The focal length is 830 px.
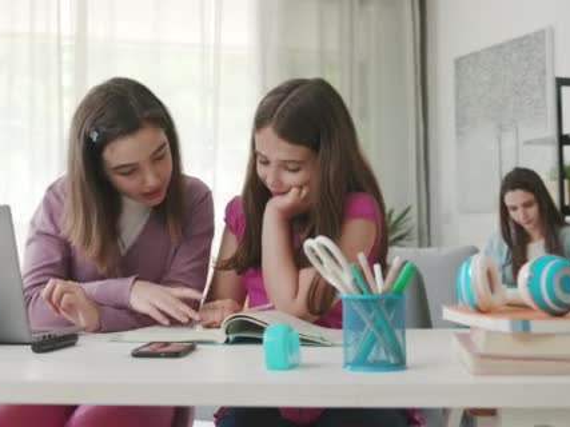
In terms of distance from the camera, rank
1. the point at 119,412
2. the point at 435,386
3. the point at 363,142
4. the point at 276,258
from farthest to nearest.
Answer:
the point at 363,142, the point at 276,258, the point at 119,412, the point at 435,386

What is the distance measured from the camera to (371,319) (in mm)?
889

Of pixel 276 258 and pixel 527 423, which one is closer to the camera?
pixel 527 423

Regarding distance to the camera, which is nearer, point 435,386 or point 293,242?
point 435,386

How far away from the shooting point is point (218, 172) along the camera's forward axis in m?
4.78

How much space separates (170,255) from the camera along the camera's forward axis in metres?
1.63

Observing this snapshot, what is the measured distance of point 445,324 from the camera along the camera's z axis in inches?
103

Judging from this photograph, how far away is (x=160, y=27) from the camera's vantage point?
468 centimetres

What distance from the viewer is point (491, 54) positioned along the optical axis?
456cm

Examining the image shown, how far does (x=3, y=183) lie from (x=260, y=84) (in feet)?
5.05

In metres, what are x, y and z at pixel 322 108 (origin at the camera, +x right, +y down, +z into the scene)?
(0.06, -0.18, 1.44)

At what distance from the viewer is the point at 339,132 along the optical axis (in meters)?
1.45

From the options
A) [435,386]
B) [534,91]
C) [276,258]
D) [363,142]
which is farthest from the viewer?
[363,142]

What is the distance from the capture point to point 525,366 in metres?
0.85

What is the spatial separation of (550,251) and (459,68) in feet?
6.20

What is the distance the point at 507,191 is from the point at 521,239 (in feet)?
0.68

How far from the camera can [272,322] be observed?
1139mm

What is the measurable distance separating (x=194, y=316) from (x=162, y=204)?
0.36 meters

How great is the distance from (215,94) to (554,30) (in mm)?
1835

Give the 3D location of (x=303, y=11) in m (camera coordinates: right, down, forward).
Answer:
(0.11, -1.19, 4.92)

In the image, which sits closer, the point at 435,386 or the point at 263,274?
the point at 435,386

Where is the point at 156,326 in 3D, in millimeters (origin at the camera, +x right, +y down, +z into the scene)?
(-224, 197, 1447)

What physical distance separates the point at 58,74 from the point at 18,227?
33.8 inches
